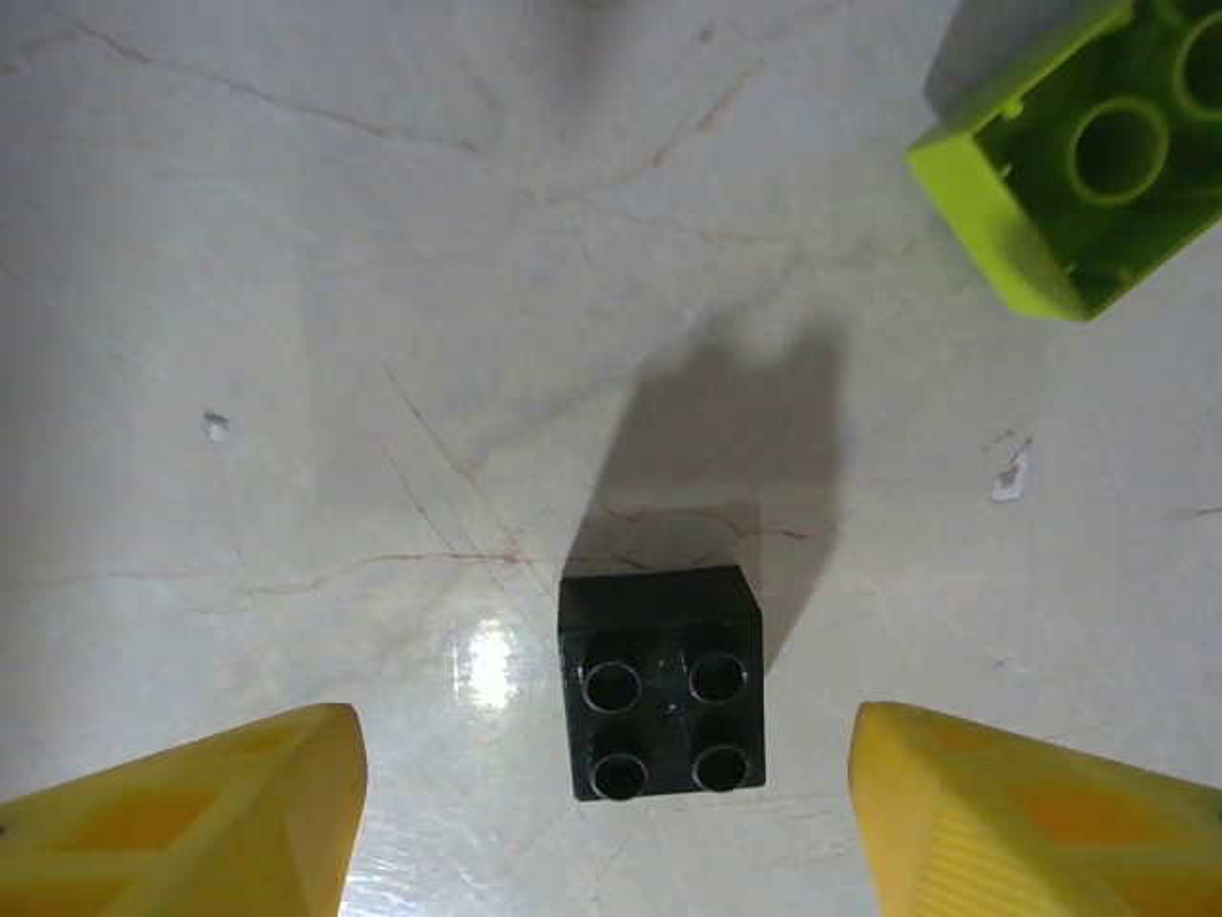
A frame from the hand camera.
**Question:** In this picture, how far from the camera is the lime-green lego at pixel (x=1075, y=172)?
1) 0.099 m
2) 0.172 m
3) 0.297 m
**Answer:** 1

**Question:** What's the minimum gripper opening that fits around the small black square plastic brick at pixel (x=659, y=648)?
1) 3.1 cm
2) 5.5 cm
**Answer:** 1

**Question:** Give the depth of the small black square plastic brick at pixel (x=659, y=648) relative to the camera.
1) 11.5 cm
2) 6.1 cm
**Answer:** 1

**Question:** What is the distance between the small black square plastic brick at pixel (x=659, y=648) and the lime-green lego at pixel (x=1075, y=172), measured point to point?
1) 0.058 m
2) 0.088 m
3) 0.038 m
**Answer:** 2

